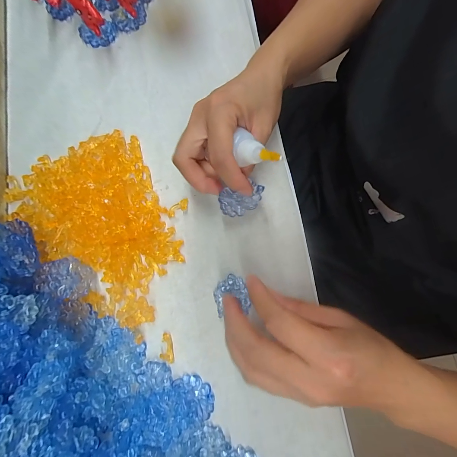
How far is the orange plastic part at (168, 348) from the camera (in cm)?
20.9
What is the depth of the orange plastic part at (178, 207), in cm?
23.0
